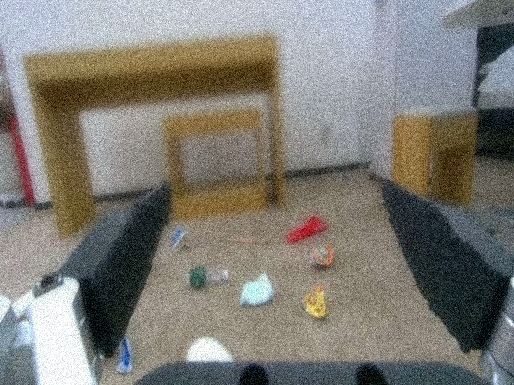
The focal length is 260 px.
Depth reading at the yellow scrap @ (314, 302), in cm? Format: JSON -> {"estimate_cm": 82.3}
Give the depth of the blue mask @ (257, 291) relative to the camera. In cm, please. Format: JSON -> {"estimate_cm": 88.2}
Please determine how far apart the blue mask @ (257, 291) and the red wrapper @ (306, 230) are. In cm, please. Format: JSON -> {"estimate_cm": 46.3}
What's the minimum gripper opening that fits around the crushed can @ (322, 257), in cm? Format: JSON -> {"estimate_cm": 9.9}
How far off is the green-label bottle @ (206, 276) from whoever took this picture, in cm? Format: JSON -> {"estimate_cm": 99.2}
